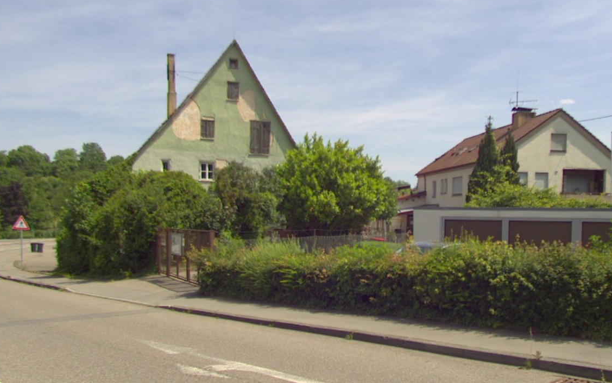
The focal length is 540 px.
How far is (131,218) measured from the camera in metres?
20.7

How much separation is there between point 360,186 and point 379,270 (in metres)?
17.0

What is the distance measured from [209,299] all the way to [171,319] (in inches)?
88.6

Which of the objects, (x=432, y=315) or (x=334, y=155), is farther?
(x=334, y=155)

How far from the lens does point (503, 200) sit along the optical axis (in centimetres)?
2585

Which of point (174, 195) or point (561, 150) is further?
point (561, 150)

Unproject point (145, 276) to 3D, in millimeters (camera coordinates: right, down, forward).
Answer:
(-5817, 3006, 19915)

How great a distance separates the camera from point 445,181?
4347cm

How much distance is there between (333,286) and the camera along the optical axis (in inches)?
424

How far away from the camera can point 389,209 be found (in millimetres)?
32959

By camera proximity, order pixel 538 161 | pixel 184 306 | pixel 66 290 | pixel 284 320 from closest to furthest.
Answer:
pixel 284 320 → pixel 184 306 → pixel 66 290 → pixel 538 161

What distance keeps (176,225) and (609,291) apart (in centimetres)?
1642

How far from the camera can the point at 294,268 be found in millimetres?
11588

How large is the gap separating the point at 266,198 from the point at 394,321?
15081 mm

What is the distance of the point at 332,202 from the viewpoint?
24856 millimetres

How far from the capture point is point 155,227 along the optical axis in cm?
2028

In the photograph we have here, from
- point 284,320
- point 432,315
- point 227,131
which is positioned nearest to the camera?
point 432,315

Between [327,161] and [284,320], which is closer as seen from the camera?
[284,320]

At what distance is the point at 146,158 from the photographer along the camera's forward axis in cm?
3084

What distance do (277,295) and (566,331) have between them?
6.49 m

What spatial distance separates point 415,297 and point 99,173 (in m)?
24.6

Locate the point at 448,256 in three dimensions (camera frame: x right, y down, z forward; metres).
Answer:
(2.40, 1.05, 8.93)

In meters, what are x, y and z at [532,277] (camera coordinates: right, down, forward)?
(3.26, 1.20, 7.51)
